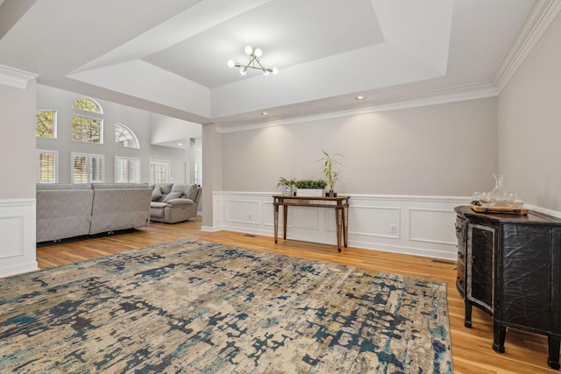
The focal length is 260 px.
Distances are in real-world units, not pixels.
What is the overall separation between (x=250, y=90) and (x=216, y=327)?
151 inches

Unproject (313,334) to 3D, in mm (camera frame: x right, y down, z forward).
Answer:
(229, 1025, 1820)

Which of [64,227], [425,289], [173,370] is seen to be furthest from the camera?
[64,227]

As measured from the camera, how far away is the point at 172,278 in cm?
285

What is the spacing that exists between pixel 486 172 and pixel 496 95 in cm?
101

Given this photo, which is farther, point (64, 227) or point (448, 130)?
point (64, 227)

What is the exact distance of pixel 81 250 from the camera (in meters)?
4.08

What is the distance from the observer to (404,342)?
1.73 meters

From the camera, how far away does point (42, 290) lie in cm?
255

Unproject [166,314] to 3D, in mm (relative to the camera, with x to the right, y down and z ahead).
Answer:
(-917, 1019, 2096)

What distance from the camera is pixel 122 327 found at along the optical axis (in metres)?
1.90

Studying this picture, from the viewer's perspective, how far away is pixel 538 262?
1599 mm

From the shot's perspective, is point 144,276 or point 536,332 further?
point 144,276

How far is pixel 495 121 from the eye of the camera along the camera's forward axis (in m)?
3.43

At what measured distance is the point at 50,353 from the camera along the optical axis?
1603 millimetres

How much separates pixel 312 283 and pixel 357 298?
0.52 m

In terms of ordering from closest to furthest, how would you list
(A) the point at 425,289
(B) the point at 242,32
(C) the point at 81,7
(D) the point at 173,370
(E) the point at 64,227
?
(D) the point at 173,370 → (C) the point at 81,7 → (A) the point at 425,289 → (B) the point at 242,32 → (E) the point at 64,227

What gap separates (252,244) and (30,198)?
9.89 ft

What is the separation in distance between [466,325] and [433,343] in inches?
17.7

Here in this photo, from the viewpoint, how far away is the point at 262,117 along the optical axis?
5125 millimetres

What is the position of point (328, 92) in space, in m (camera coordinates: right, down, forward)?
(0.71, -1.40, 3.86)

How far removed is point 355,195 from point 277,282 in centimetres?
220

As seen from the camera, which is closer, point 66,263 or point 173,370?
point 173,370
